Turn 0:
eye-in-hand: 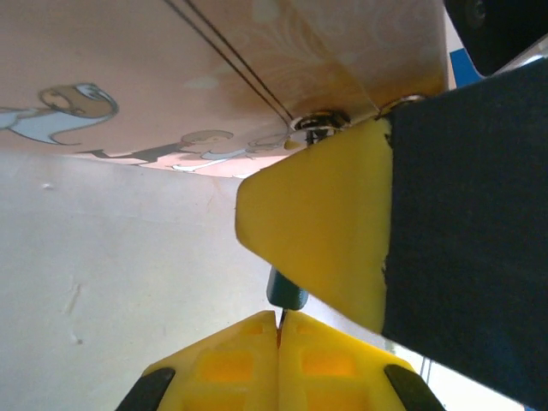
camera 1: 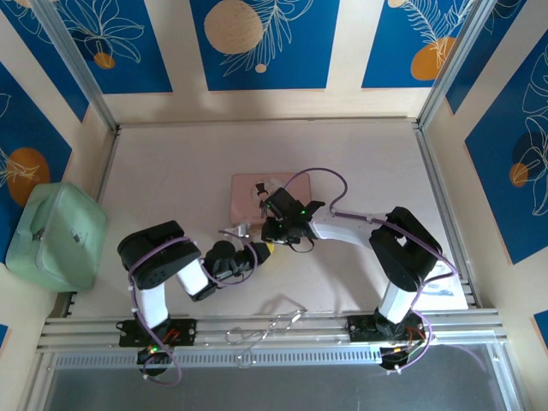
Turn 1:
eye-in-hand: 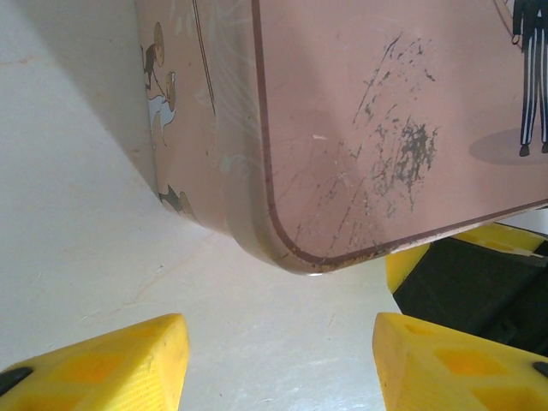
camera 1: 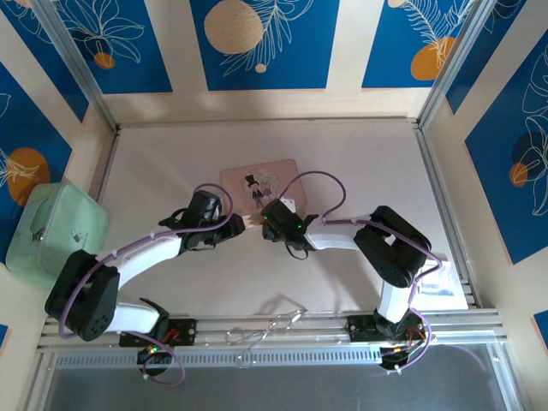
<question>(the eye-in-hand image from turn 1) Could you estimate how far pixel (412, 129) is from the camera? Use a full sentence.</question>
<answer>The depth of pixel (412, 129) is 7.9 centimetres.</answer>
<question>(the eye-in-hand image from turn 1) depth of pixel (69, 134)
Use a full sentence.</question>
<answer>The range from the camera to pixel (69, 134) is 11.4 centimetres.</answer>
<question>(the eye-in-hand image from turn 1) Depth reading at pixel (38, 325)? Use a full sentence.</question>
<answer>From where the picture was taken, pixel (38, 325) is about 11.4 centimetres away.</answer>
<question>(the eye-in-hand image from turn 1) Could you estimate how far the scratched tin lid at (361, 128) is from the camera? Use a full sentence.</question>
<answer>The scratched tin lid at (361, 128) is at a depth of 7.2 centimetres.</answer>
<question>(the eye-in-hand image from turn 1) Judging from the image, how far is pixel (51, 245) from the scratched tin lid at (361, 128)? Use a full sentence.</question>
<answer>Measured in 3D, the distance from pixel (51, 245) to the scratched tin lid at (361, 128) is 10.8 centimetres.</answer>
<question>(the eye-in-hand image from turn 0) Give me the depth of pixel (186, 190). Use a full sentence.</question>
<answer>Along the camera's viewing axis, pixel (186, 190) is 12.0 centimetres out.</answer>
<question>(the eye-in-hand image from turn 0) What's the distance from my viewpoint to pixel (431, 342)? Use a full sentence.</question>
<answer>In camera coordinates, pixel (431, 342) has a depth of 5.3 centimetres.</answer>
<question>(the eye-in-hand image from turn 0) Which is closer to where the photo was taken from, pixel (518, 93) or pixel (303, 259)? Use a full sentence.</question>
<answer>In the comparison between pixel (518, 93) and pixel (303, 259), the closer to the camera is pixel (518, 93).</answer>
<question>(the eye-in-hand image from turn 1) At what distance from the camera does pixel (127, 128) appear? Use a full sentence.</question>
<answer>The estimated depth of pixel (127, 128) from the camera is 12.4 centimetres.</answer>
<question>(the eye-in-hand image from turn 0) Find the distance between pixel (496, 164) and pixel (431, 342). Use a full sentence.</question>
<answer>In the real scene, pixel (496, 164) and pixel (431, 342) are separated by 2.9 centimetres, point to point.</answer>
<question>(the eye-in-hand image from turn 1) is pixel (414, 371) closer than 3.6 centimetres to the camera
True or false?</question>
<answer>false</answer>
